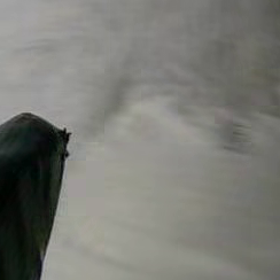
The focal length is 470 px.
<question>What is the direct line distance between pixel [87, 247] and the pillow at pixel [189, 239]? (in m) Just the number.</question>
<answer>0.082</answer>
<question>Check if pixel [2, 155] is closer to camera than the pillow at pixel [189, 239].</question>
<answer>yes</answer>
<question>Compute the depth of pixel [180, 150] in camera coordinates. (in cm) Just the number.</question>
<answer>47.9</answer>
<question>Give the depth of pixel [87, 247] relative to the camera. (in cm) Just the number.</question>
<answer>38.0</answer>
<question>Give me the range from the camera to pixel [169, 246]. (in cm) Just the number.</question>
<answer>37.4</answer>
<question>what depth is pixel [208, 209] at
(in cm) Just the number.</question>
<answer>40.8</answer>
